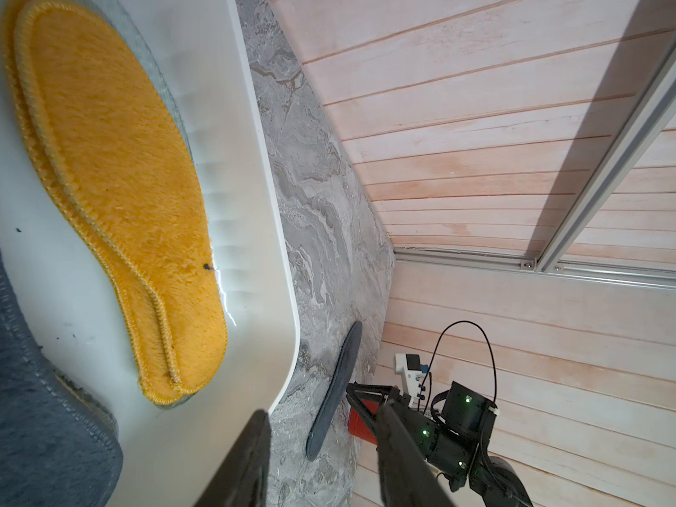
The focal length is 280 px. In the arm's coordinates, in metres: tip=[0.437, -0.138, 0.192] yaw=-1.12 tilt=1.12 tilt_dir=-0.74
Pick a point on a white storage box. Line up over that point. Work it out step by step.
White storage box: at (279, 263)
Going straight down, the gripper lands at: (79, 332)
Offset right in the picture ≈ 0.114 m
Offset up in the picture ≈ 0.028 m
Picture right, in the arm's axes = (cos(yaw), sin(yaw)) = (cos(-1.12), sin(-1.12)) = (0.436, -0.900)
Picture up, in the arm's axes = (-sin(yaw), cos(yaw)) = (0.900, 0.436)
Move = offset right × picture right + offset up × picture up = 0.114 × (0.436, -0.900) + 0.028 × (0.900, 0.436) = (0.075, -0.090) m
New position = tip + move = (0.437, -0.138) + (0.075, -0.090) = (0.512, -0.228) m
Length of the move = √(0.075² + (-0.090)²) = 0.117 m
Lined up before moving (within 0.02 m)? 0.117 ≥ 0.02, so no
